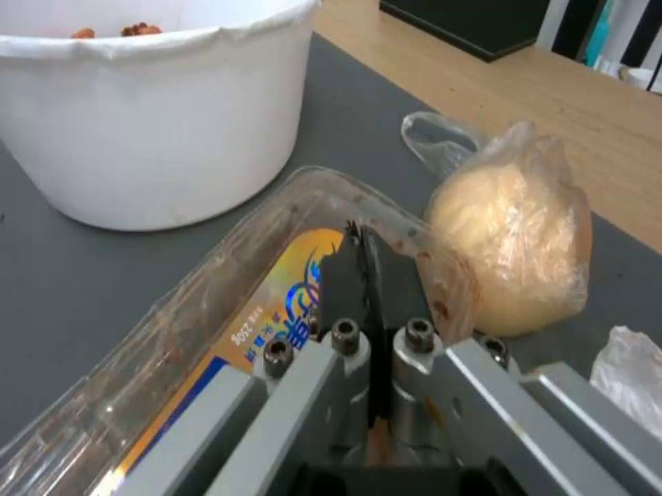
What's the depth to the bagged bun at (514,227), in centimeters? -> 15.9 centimetres
When you look at this photo, can you tell me which of the two, point (176,156) or point (627,27), is positioned farther away from the camera that took it? -> point (627,27)
Could you estimate how far point (181,63) is from the camera, in centimeters? -> 15.5 centimetres
